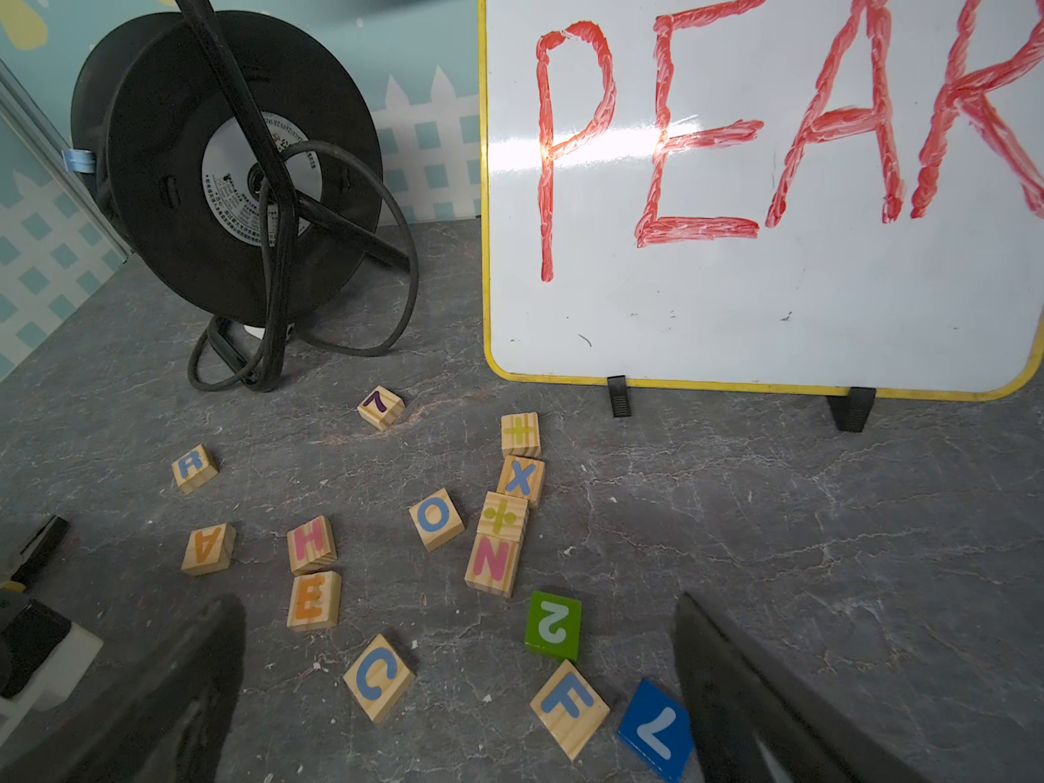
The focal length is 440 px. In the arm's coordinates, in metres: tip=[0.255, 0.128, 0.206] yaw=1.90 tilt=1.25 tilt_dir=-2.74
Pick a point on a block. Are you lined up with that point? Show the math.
Block: pixel (567, 705)
Where the gripper would land if it went straight down: (537, 756)
Offset right in the picture ≈ 0.019 m
Offset up in the picture ≈ 0.018 m
Picture right, in the arm's axes = (cos(yaw), sin(yaw)) = (cos(1.90), sin(1.90)) = (-0.323, 0.946)
Picture up, in the arm's axes = (-sin(yaw), cos(yaw)) = (-0.946, -0.323)
Move = offset right · picture right + offset up · picture up = 0.019 · (-0.323, 0.946) + 0.018 · (-0.946, -0.323) = (-0.023, 0.012) m
Goal = tip + move = (0.255, 0.128) + (-0.023, 0.012) = (0.232, 0.140) m
Length of the move = √((-0.023)² + 0.012²) = 0.026 m
Lined up (within 0.02 m)? 0.026 ≥ 0.02, so no
